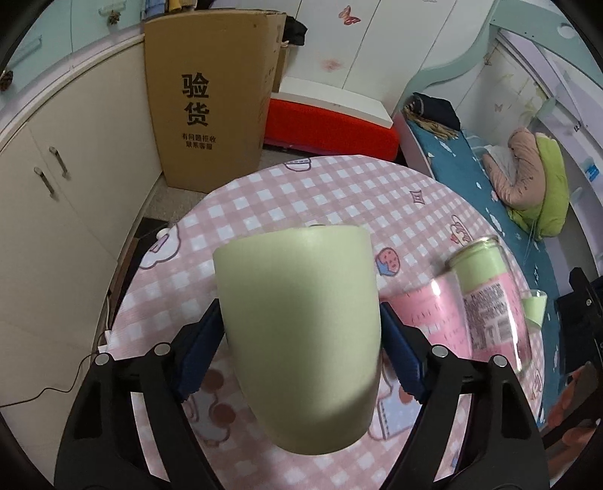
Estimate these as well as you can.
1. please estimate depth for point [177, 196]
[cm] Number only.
100.4
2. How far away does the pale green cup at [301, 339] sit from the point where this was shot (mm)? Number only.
72
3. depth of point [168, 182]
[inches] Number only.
39.7
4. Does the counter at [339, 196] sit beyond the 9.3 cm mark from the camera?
Yep
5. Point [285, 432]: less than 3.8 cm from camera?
Nope
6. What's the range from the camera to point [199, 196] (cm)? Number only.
104.0
